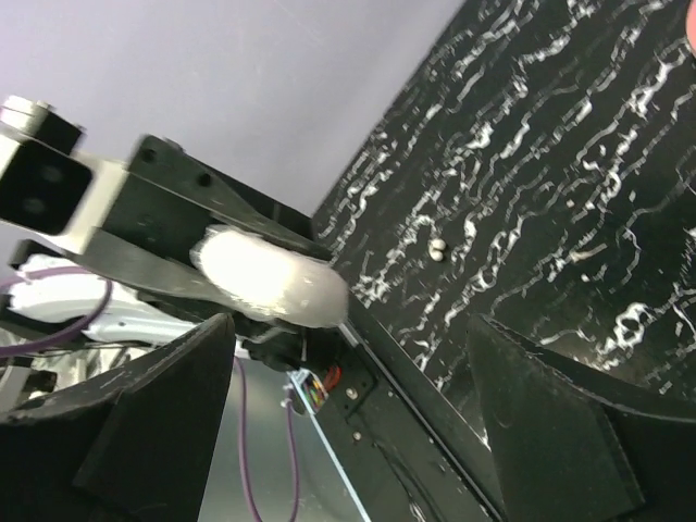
Camera-to-case near (266, 277) range? I need it in cm.
Close to 15.8 centimetres.
what is distance of the spot at (320, 385) to the camera
I need it in cm.
That's 63.0 centimetres.
Which is at a greater distance from the camera, the spot at (375, 176) or the earbuds near (435, 248)?
I'd go with the spot at (375, 176).
camera to the spot at (639, 232) distance pls
I need it in cm.
Its depth is about 41.0 centimetres.
So how far away from us is the spot at (230, 51) in this picture? I need it in cm.
Approximately 65.0 centimetres.
Say whether the spot at (238, 331) sits closer to the lens than the spot at (552, 260) does. Yes or no?
Yes.
